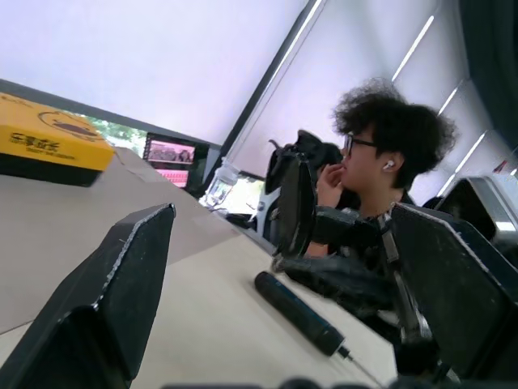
Q: In the real world, how wide is the electric screwdriver?
A: around 4 centimeters
Q: How long is the electric screwdriver in actual size?
A: around 17 centimeters
Q: Let me know the depth of the electric screwdriver.
A: around 51 centimeters
Q: Camera-to-person range?
A: around 80 centimeters
Q: I want to know how far the electric screwdriver is from the person.
A: around 46 centimeters
